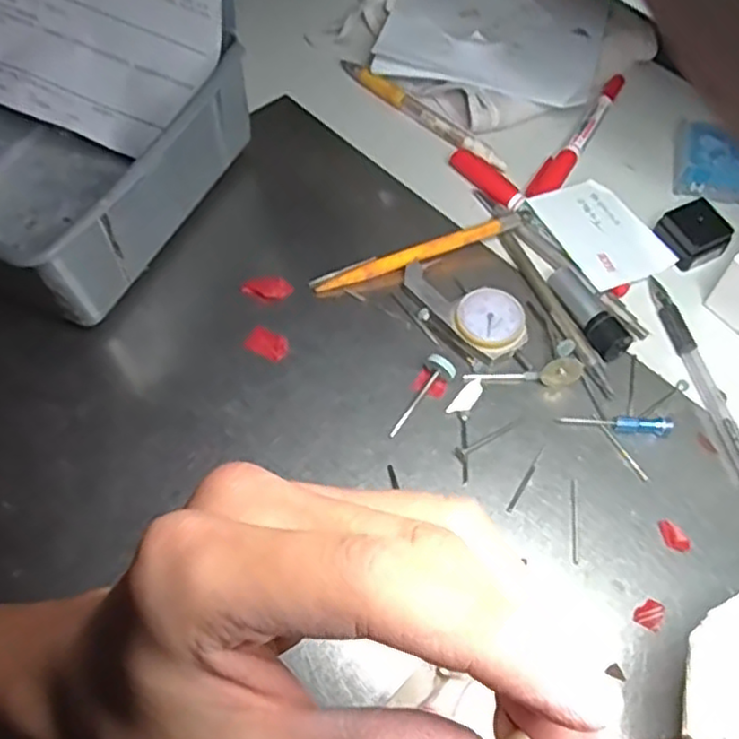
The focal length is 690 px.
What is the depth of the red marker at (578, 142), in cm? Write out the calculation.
Opposite edges: (624, 76), (531, 197)
Real span across the line of sight: about 10.0 cm
Span in pixels = sqrt((624 - 531)^2 + (197 - 76)^2) = 153 px
Distance from the camera = focal length * real span / span in pixels = 690 * 10.0 / 153 = 45.1 cm
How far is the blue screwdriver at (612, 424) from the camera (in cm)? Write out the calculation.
Opposite edges: (557, 421), (673, 427)
Real span across the line of sight: about 6.1 cm
Span in pixels = sqrt((673 - 557)^2 + (427 - 421)^2) = 116 px
Distance from the camera = focal length * real span / span in pixels = 690 * 6.1 / 116 = 36.3 cm
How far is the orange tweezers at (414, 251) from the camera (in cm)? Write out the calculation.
Opposite edges: (311, 290), (520, 220)
Real span across the line of sight: about 12.7 cm
Span in pixels = sqrt((520 - 311)^2 + (290 - 220)^2) = 220 px
Distance from the camera = focal length * real span / span in pixels = 690 * 12.7 / 220 = 39.8 cm
